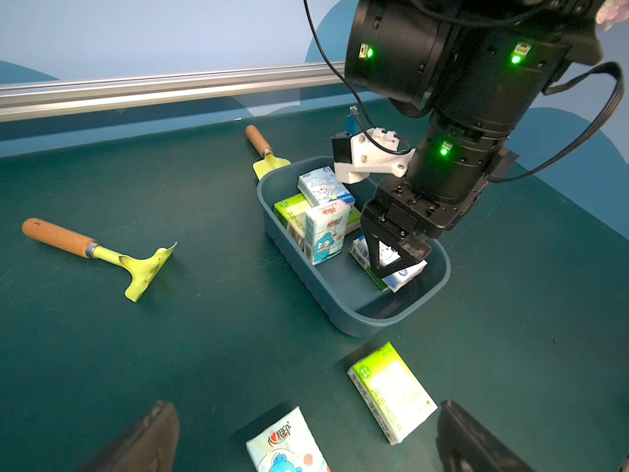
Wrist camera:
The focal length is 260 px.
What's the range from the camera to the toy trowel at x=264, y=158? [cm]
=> 44.5 centimeters
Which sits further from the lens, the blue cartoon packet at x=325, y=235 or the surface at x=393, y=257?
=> the blue cartoon packet at x=325, y=235
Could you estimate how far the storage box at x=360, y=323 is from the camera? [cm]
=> 26.1 centimeters
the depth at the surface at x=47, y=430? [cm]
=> 20.6 centimeters
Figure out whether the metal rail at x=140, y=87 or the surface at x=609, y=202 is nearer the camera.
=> the metal rail at x=140, y=87
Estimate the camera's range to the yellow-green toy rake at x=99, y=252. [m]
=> 0.292 meters
